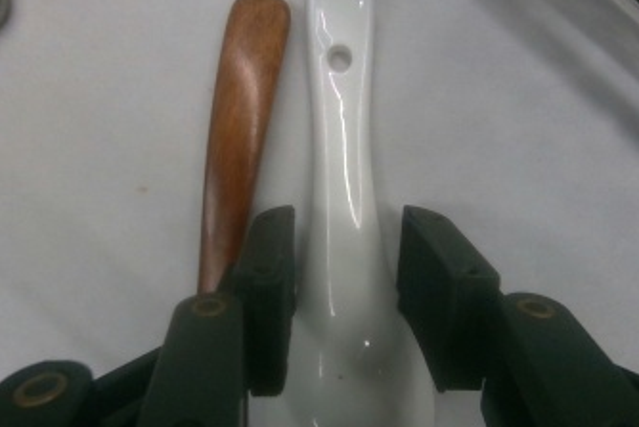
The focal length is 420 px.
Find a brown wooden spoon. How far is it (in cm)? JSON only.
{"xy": [234, 144], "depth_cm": 10.5}
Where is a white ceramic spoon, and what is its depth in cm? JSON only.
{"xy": [347, 221], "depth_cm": 9.5}
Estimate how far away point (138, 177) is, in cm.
11.5
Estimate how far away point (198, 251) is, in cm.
11.5
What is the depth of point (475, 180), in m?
0.112
